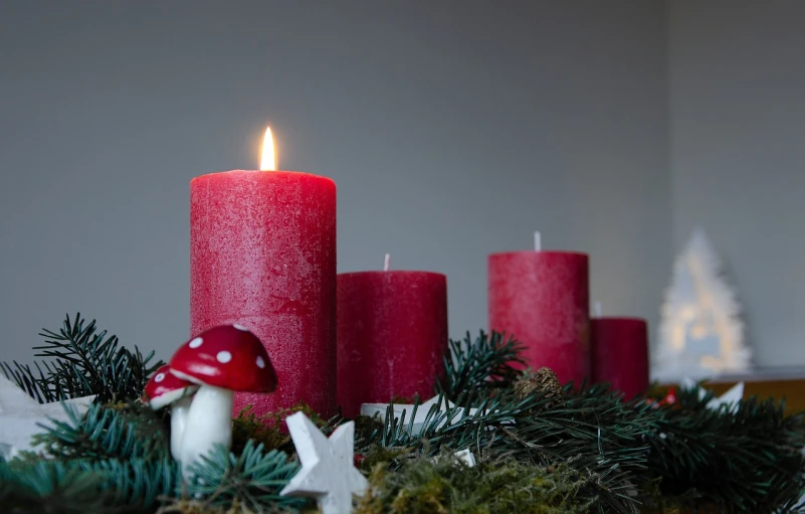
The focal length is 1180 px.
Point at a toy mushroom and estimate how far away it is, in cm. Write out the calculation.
Location: (218, 383)
Endpoints: (186, 476), (238, 325)
Apparent span = sqrt((238 - 186)^2 + (476 - 325)^2) = 160 px
Physical span ≈ 6.2 cm
Depth = focal length * physical span / apparent span = 1180 * 6.2 / 160 = 45.7 cm
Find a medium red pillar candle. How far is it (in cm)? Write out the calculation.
Location: (270, 274)
Endpoints: (266, 131), (313, 408)
Apparent span = sqrt((313 - 266)^2 + (408 - 131)^2) = 281 px
Physical span ≈ 13.8 cm
Depth = focal length * physical span / apparent span = 1180 * 13.8 / 281 = 58.0 cm
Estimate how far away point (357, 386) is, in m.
0.694
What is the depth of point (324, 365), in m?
0.592
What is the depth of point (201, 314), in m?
0.585
